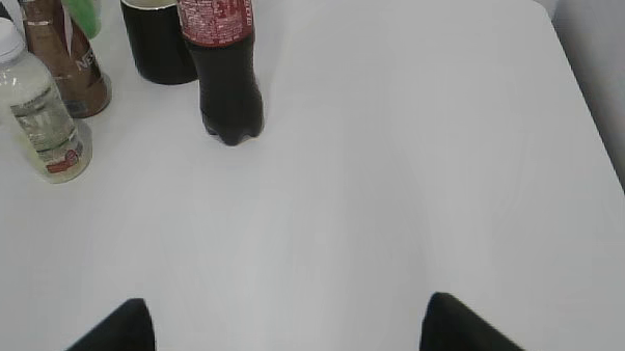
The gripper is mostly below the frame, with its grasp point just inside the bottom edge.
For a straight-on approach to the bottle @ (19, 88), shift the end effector 0.20m left and 0.01m up.
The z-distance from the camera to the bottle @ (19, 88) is 0.40m.
